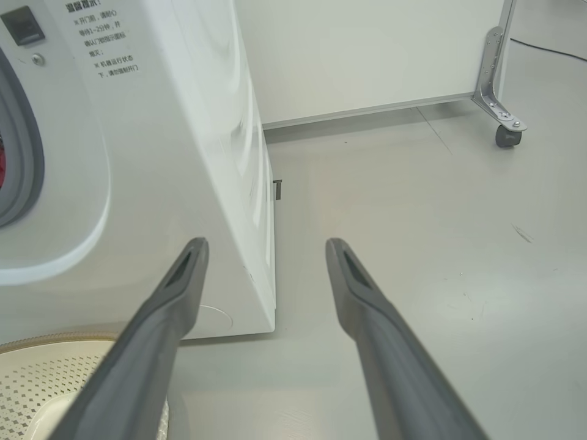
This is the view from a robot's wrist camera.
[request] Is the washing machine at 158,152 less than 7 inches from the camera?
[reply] No.
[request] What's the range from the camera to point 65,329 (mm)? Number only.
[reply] 415
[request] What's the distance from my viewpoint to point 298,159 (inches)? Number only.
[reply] 34.9
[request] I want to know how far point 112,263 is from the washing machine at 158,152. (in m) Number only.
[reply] 0.166
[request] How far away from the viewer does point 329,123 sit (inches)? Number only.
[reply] 39.9
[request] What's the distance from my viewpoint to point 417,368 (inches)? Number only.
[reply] 2.7
